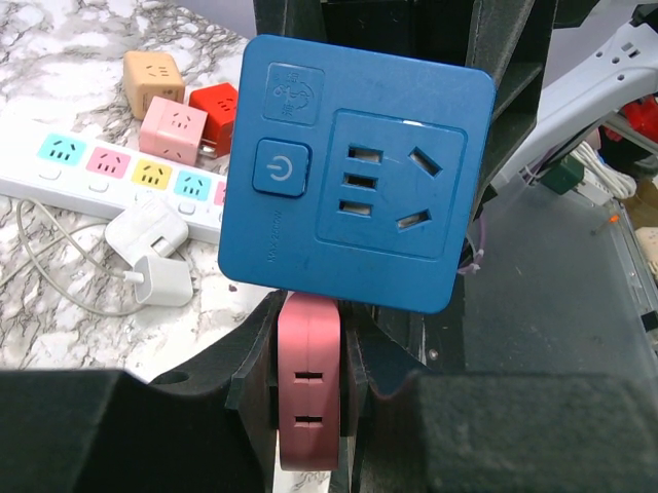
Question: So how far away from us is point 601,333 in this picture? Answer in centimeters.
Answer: 63.8 centimeters

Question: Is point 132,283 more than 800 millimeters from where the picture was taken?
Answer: no

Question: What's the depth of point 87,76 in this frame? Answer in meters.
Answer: 0.493 meters

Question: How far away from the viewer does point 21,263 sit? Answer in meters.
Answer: 0.353 meters

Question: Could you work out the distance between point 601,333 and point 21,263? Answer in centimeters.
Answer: 77.2 centimeters

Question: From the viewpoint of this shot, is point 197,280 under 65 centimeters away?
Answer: yes

